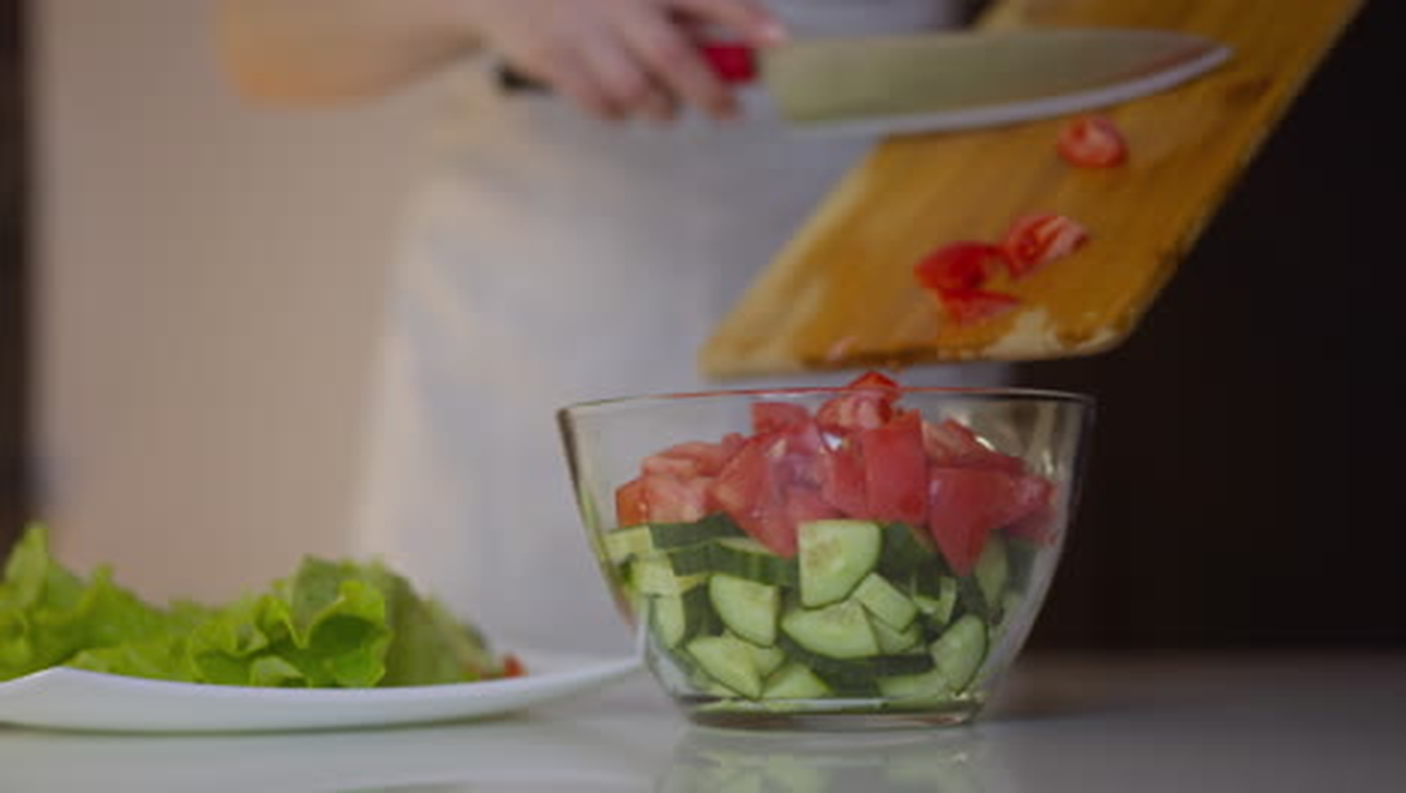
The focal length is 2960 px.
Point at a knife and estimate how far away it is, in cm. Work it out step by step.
Position in the image: (959, 76)
Edge pixels: (509, 88), (1230, 52)
Size in the image = √((1230 - 509)² + (88 - 52)²) = 722 px
Physical size ≈ 35.5 cm
Distance = focal length × physical size / size in the image = 2960 × 35.5 / 722 = 145.5 cm
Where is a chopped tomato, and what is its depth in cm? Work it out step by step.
Position in the image: (758, 494)
Edge pixels: (746, 443), (770, 548)
Size in the image = √((770 - 746)² + (548 - 443)²) = 108 px
Physical size ≈ 3.8 cm
Distance = focal length × physical size / size in the image = 2960 × 3.8 / 108 = 104.1 cm
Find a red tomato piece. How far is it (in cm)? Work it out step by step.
Position in the image: (974, 509)
Edge pixels: (932, 533), (1037, 479)
Size in the image = √((1037 - 932)² + (533 - 479)²) = 118 px
Physical size ≈ 4.2 cm
Distance = focal length × physical size / size in the image = 2960 × 4.2 / 118 = 105.4 cm
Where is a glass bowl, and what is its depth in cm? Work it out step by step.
Position in the image: (830, 542)
Edge pixels: (590, 542), (1065, 536)
Size in the image = √((1065 - 590)² + (542 - 536)²) = 475 px
Physical size ≈ 16.9 cm
Distance = focal length × physical size / size in the image = 2960 × 16.9 / 475 = 105.3 cm
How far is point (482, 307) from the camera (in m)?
1.927
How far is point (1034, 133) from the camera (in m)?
1.462
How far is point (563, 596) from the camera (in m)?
1.887
